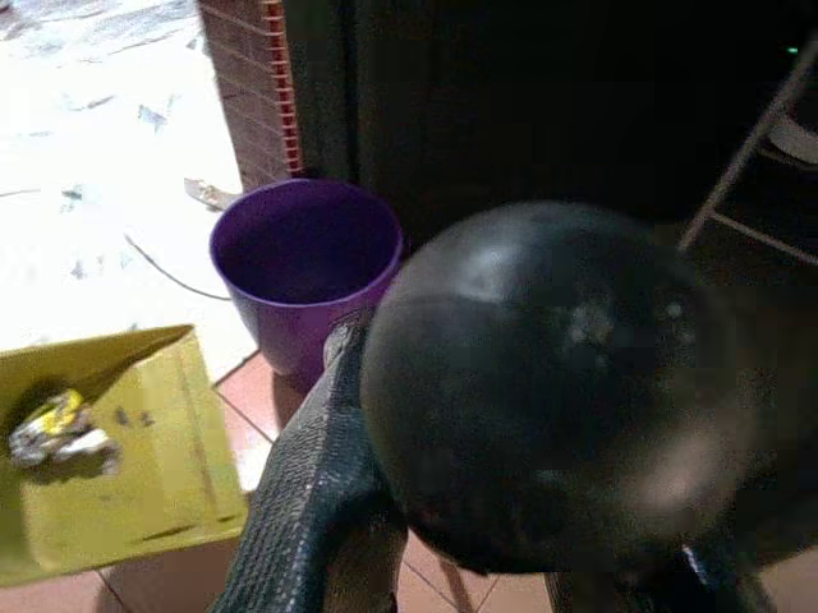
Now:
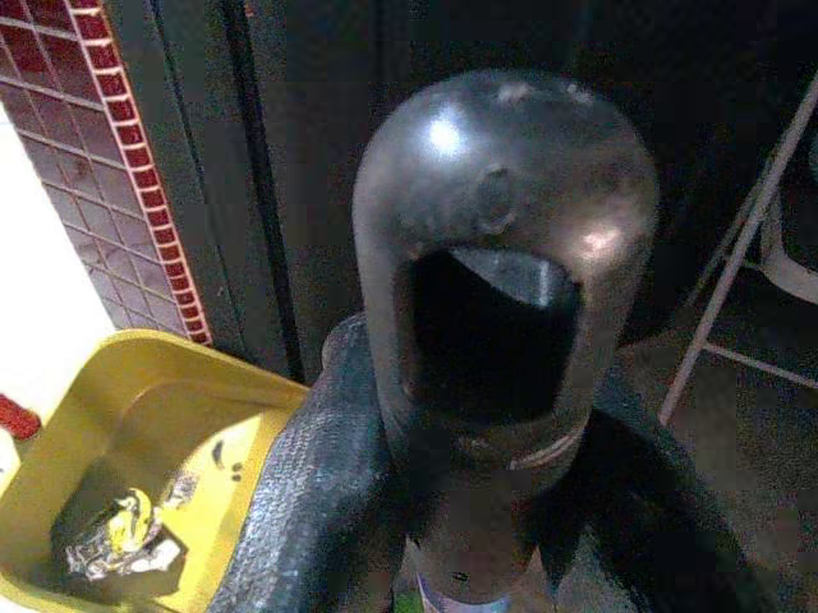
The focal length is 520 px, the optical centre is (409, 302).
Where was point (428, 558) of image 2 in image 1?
on the gripper
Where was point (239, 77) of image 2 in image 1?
out of view
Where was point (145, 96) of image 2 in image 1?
out of view
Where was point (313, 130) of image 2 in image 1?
out of view
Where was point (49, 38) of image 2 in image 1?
out of view
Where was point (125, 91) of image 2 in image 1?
out of view
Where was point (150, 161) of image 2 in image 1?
out of view
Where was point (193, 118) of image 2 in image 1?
out of view
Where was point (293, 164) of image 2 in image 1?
out of view
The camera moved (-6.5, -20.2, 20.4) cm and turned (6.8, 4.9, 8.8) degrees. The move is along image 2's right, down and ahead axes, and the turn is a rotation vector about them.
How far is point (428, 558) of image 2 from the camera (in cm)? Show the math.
In image 1: it moves with the camera, so can't triangulate
Depth ~ 8.0 cm
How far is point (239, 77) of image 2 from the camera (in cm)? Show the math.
In image 1: out of view, so can't triangulate
Depth ~ 45.7 cm
